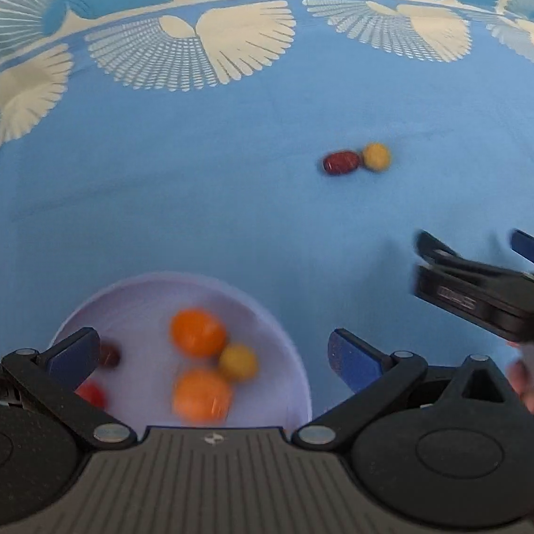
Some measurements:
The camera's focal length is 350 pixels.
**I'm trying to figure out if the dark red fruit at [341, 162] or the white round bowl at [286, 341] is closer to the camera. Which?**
Should be the white round bowl.

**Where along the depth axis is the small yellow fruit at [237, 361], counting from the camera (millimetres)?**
It's 224 mm away.

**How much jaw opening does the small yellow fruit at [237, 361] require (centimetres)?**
2.8 cm wide.

